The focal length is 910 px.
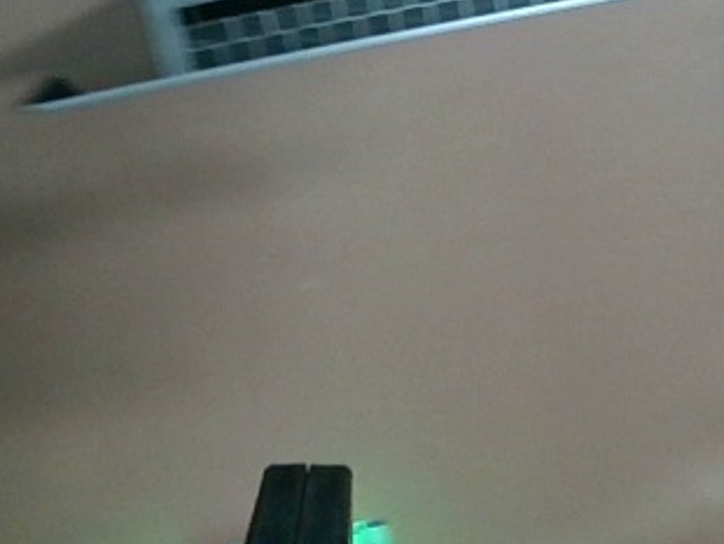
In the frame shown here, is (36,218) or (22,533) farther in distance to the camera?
(22,533)

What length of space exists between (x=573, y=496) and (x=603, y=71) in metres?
0.33

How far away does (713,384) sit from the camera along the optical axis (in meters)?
0.63

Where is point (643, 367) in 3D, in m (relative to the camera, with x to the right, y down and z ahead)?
(0.189, 0.063, 0.615)

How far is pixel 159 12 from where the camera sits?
448 millimetres

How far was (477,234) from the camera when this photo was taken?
55.2 centimetres

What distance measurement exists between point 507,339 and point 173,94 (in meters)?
0.27

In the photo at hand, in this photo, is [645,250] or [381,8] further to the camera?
[645,250]

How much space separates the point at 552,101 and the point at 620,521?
34.8 centimetres

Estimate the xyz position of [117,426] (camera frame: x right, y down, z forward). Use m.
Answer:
(-0.163, 0.101, 0.617)

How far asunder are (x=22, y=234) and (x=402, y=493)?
31.9 centimetres

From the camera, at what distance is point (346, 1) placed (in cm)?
39.7

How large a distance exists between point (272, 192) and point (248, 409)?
6.46 inches

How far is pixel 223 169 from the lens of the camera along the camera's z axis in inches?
20.45

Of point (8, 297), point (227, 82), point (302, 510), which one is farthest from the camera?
point (8, 297)

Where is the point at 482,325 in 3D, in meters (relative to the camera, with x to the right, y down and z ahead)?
(0.077, 0.033, 0.590)

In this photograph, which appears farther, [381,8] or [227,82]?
[227,82]

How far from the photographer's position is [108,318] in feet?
1.87

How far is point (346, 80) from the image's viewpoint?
0.49m

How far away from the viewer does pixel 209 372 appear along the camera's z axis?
0.60 meters

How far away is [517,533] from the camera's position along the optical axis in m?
0.69

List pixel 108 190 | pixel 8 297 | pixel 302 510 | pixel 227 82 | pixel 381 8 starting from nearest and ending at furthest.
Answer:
1. pixel 302 510
2. pixel 381 8
3. pixel 227 82
4. pixel 108 190
5. pixel 8 297

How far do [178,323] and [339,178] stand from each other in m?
0.14
